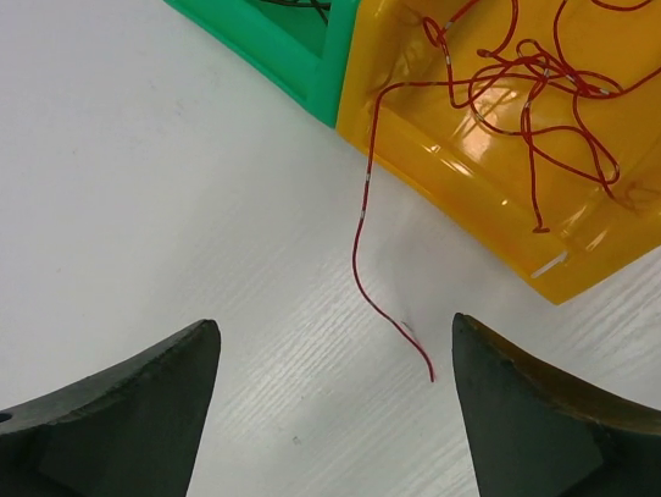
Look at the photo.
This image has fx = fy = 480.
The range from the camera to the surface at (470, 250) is 228 millimeters.
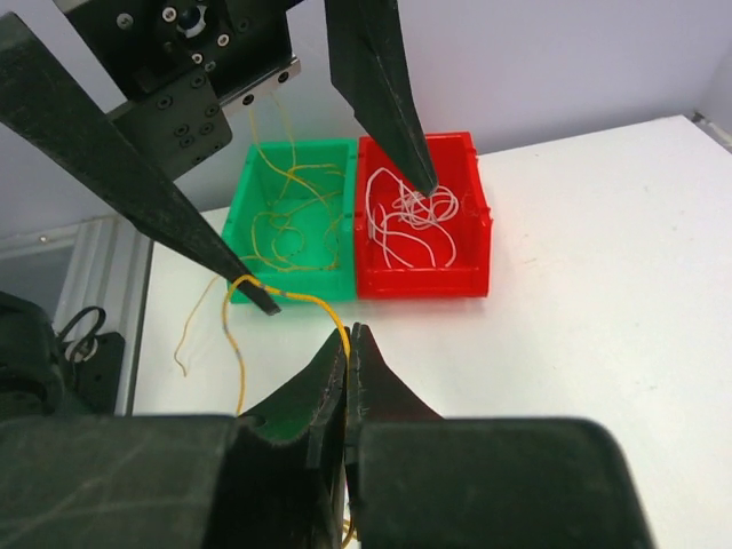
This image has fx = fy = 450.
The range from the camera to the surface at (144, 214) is 149 millimeters.
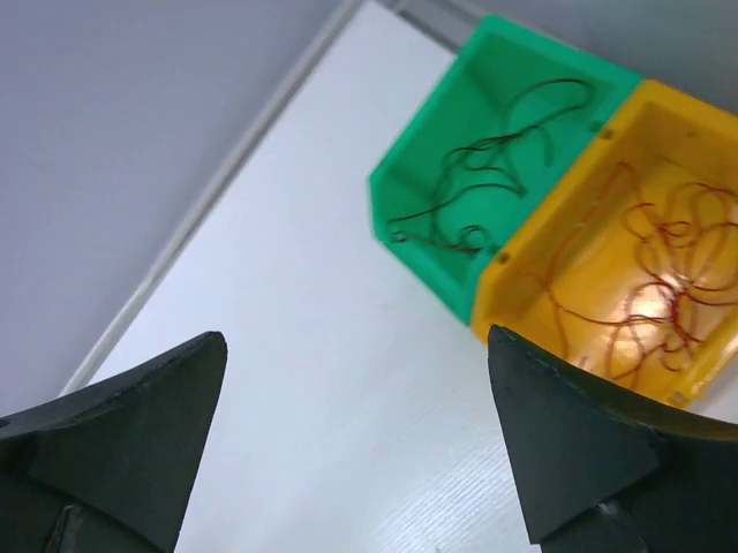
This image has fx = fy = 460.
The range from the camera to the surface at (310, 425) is 427 millimeters.
